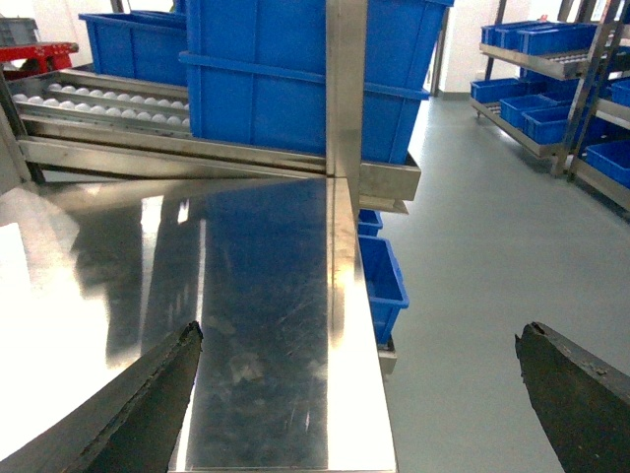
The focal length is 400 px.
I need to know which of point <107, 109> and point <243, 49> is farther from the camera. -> point <107, 109>
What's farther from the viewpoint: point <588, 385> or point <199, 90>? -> point <199, 90>
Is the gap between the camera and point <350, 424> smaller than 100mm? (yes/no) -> no
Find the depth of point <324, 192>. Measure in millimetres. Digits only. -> 700
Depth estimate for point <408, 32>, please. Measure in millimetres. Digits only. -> 703
